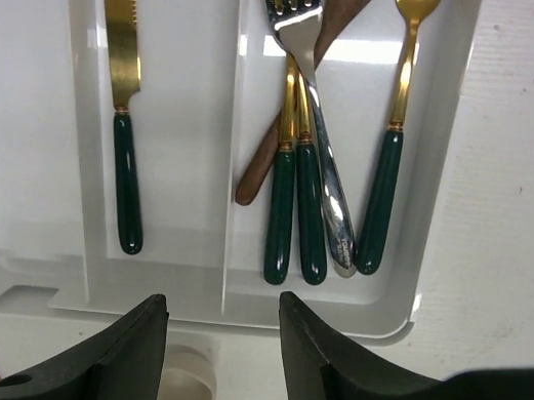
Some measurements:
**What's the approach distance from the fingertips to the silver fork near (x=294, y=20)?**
0.132 meters

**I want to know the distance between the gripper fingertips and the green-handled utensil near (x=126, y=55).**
0.148 meters

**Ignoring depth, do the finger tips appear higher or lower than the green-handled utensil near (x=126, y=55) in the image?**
Lower

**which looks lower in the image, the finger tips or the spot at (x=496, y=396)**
The spot at (x=496, y=396)

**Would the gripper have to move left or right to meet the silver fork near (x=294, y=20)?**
Right

